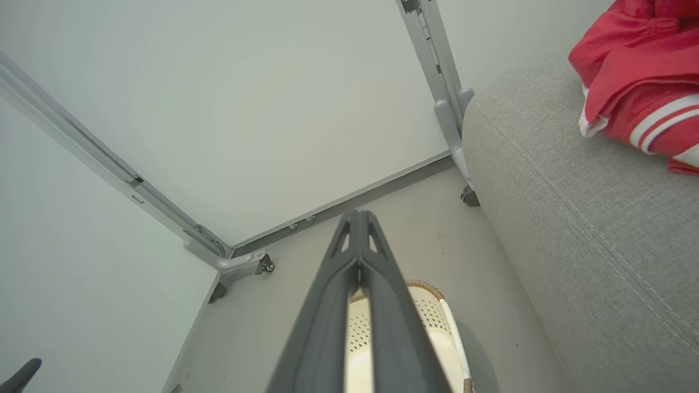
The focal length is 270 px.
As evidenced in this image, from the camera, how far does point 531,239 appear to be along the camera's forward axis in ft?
0.970

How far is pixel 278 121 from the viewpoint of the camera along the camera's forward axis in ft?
2.570

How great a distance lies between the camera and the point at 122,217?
775mm

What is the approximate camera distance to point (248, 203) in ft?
3.193

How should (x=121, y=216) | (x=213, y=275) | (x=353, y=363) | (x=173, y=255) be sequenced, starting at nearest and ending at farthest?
(x=353, y=363) → (x=121, y=216) → (x=173, y=255) → (x=213, y=275)

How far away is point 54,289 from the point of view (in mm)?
586

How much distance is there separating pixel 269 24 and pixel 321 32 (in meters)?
0.127

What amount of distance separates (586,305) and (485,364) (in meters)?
0.318

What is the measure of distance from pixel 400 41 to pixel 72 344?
3.459ft

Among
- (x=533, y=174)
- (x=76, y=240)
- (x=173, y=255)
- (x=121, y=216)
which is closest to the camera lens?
(x=533, y=174)

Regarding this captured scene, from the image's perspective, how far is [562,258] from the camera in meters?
0.245

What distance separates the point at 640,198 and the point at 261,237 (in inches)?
44.20

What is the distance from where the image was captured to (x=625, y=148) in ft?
0.744

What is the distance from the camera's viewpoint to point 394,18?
0.627m

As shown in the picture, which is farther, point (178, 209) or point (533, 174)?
point (178, 209)

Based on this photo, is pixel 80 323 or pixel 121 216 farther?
pixel 121 216

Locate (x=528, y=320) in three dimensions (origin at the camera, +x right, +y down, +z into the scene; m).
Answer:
(0.324, 0.226, 0.473)

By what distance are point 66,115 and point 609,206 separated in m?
1.220

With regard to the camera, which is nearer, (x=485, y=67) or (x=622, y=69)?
(x=622, y=69)

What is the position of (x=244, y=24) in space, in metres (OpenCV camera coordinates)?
(-0.252, -0.413, 0.637)

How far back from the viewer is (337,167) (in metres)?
0.874

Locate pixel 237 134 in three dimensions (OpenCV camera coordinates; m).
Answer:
(-0.338, -0.186, 0.809)

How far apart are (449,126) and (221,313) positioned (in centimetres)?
100.2
